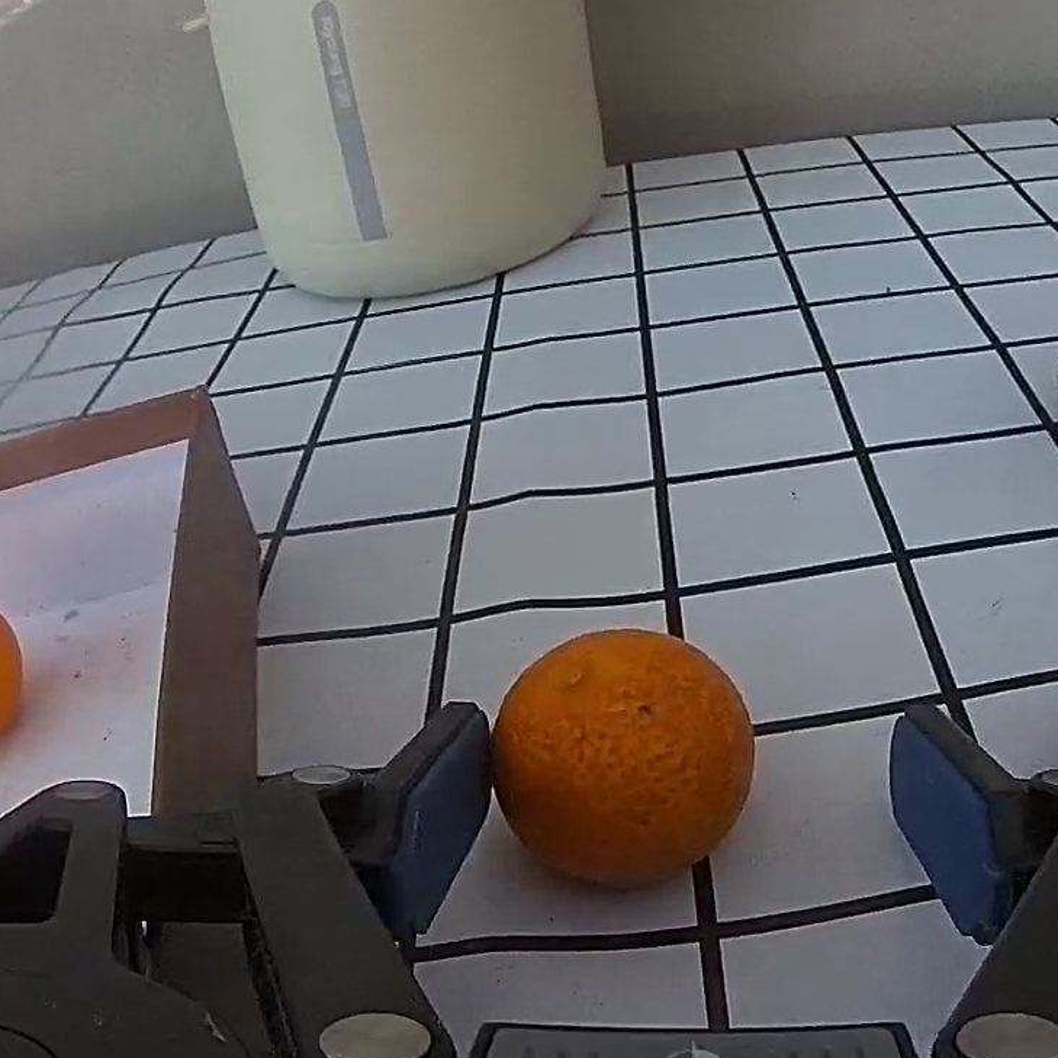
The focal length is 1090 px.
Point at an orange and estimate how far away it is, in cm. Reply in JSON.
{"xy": [618, 737], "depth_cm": 14.8}
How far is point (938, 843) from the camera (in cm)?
11.9
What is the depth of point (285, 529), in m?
0.256
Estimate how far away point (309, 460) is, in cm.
28.3
